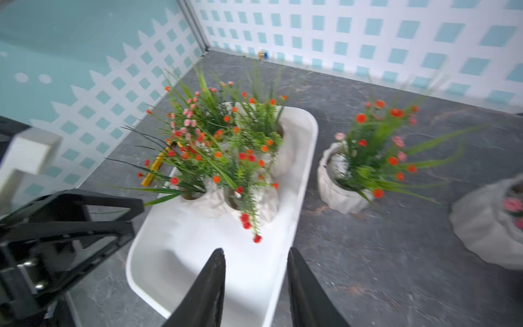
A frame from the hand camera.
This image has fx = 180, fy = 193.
The side-to-side move that centers the gripper on the potted gypsophila at <362, 176> is 4.8 inches right.
Along the tool axis, the potted gypsophila at <362, 176> sits beyond the tool tip by 4.9 inches.
